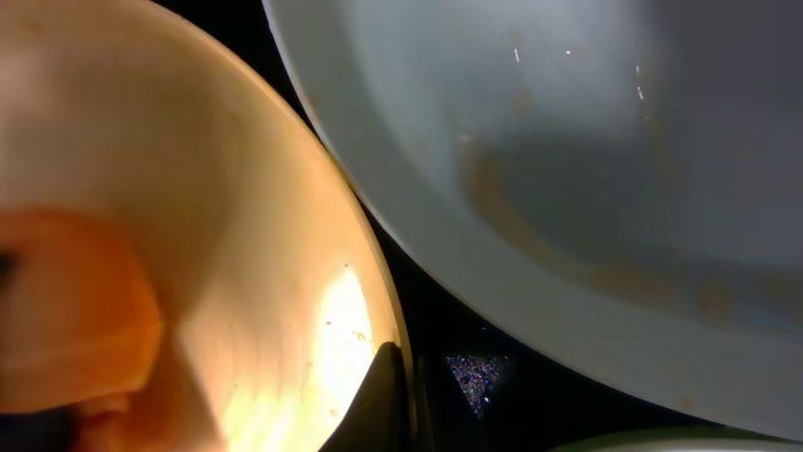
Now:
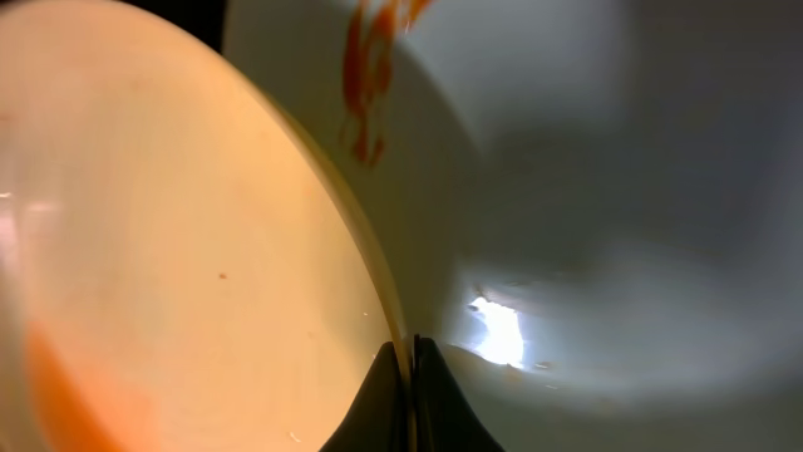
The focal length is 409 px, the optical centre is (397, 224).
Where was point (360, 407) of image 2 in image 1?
on the gripper
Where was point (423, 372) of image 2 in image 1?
on the gripper
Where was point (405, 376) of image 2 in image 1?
on the gripper
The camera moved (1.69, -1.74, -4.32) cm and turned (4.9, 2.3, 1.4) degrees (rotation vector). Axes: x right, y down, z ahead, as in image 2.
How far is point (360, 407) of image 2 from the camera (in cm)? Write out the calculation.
Match in image 1: it moves with the camera, so can't triangulate
Estimated depth ≈ 6.8 cm
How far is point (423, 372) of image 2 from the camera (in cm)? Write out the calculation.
Match in image 1: it moves with the camera, so can't triangulate
Estimated depth ≈ 7.7 cm
